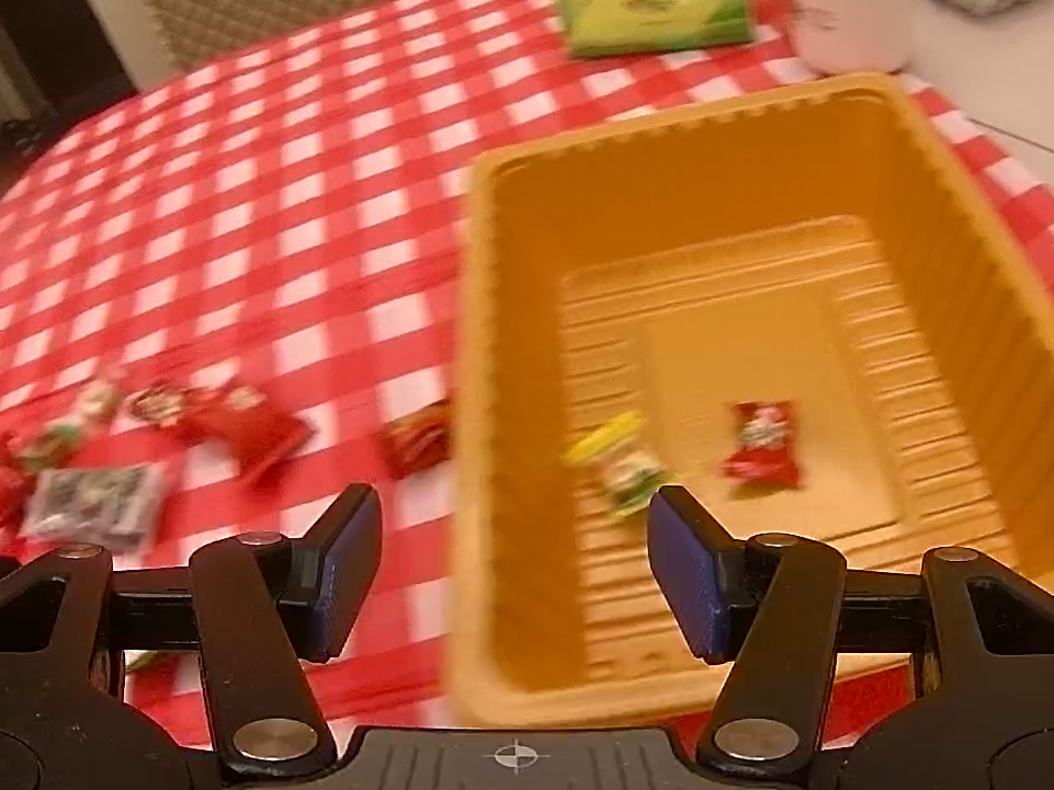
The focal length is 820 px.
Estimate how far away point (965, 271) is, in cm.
28.8
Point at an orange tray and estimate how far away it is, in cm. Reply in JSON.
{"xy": [788, 243], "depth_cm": 38.8}
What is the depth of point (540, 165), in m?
0.389
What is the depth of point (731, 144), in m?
0.378
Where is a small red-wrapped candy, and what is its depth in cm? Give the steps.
Pixel: (763, 456)
Edges: (761, 401), (761, 484)
Apparent span = 484 - 401 = 83 px
Real span: about 3.2 cm
Depth = focal length * real span / apparent span = 820 * 3.2 / 83 = 31.6 cm
